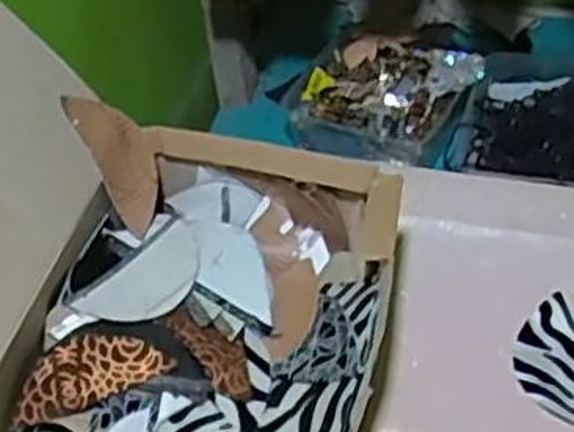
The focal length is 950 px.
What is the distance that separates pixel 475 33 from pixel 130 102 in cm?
40.8

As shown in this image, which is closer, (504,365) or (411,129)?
(504,365)

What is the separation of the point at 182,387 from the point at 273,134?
517mm

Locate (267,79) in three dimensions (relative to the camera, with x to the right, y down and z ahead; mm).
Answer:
(-23, -158, 1088)

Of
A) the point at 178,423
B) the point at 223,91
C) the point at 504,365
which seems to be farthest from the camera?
the point at 223,91

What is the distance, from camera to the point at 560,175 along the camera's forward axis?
852mm

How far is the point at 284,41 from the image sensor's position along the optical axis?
1.241m

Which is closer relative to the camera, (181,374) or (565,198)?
(181,374)

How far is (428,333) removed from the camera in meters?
0.665

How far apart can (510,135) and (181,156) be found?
0.350 meters

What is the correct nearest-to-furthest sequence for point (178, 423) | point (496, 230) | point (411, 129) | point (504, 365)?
1. point (178, 423)
2. point (504, 365)
3. point (496, 230)
4. point (411, 129)

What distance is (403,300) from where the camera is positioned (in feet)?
2.248

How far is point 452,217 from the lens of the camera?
726mm

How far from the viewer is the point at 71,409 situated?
1.919ft

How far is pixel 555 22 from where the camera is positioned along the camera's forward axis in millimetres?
1110

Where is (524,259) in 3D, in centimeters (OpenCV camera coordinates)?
(17.0, 3.1, 69.5)

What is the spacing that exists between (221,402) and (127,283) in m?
0.104

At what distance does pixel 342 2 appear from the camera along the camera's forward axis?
46.27 inches

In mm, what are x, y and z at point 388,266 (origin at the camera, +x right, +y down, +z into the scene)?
(61, 30, 587)

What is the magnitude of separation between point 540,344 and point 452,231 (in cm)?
10.9

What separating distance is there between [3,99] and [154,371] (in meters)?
0.202

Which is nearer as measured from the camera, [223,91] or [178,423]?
[178,423]

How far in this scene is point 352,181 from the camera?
639mm
